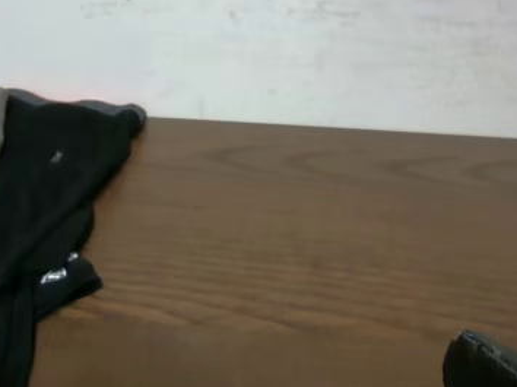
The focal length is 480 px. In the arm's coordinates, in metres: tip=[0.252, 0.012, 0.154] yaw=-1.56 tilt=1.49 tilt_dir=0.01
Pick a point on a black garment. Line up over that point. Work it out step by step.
Black garment: at (66, 139)
Going straight down, the gripper lands: below the picture
Error right in the picture ~ -0.155 m
Error up in the picture ~ 0.383 m
Picture right, in the arm's axes = (cos(yaw), sin(yaw)) = (cos(-1.56), sin(-1.56)) = (0.011, -1.000)
Picture up, in the arm's axes = (-sin(yaw), cos(yaw)) = (1.000, 0.011)
Move = error right * picture right + error up * picture up = -0.155 * (0.011, -1.000) + 0.383 * (1.000, 0.011) = (0.381, 0.159) m
Target = tip + move = (0.252, 0.012) + (0.381, 0.159) = (0.633, 0.171) m
Length of the move = sqrt(0.381**2 + 0.159**2) = 0.413 m
Lined up before moving (within 0.02 m)? 0.413 >= 0.02, so no
